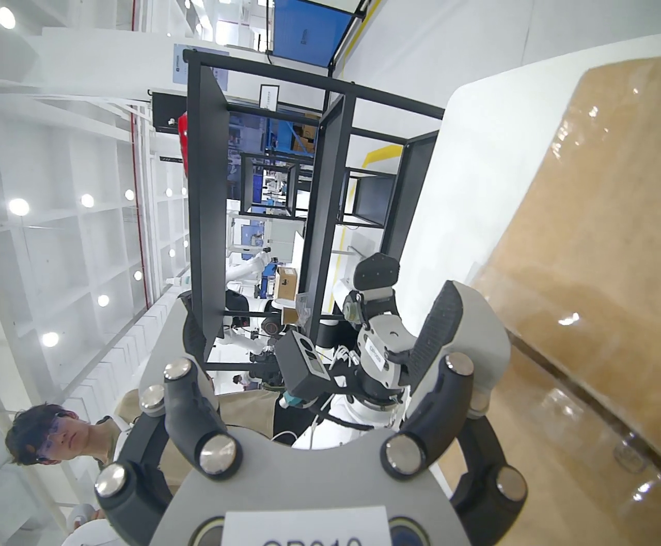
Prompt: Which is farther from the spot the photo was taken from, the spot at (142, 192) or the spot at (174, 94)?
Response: the spot at (142, 192)

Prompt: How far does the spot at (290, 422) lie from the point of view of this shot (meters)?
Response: around 0.90 metres

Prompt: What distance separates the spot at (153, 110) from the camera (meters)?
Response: around 3.41 metres

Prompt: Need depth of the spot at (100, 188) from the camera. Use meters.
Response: around 4.08 metres

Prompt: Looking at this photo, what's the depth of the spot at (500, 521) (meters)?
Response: around 0.06 metres

